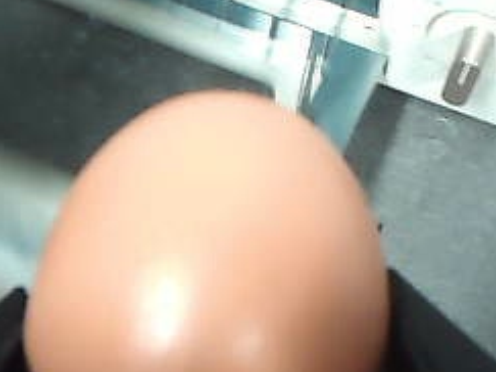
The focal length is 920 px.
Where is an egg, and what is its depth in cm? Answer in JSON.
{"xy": [209, 309], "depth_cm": 9.2}
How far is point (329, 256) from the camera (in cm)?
9.8
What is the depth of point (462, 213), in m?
0.393
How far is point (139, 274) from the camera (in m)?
0.095
